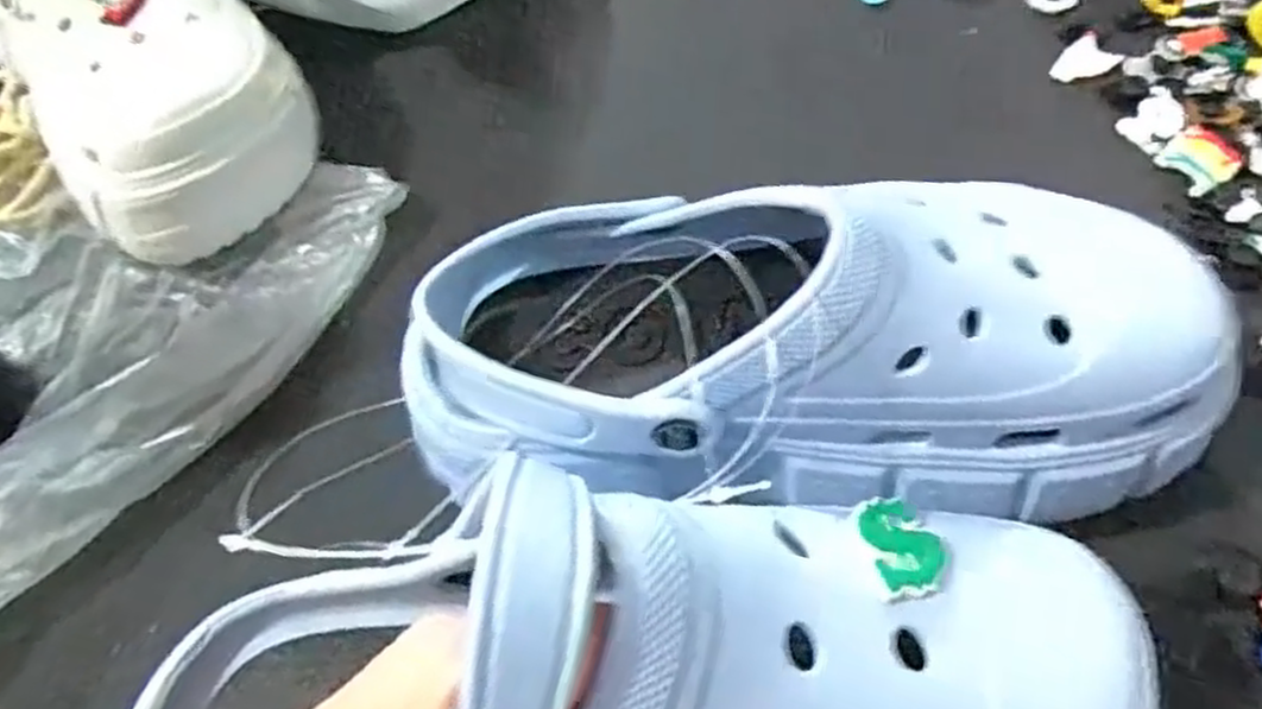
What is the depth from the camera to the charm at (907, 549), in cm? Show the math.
Edges: (881, 499), (928, 595)
Physical size parallel to the image plane ≈ 2.6 cm
Size in pixels = √((928 − 881)² + (595 − 499)²) = 107 px
Focal length ≈ 900 px
Distance = focal length × physical size / size in pixels = 900 × 2.6 / 107 = 21.9 cm
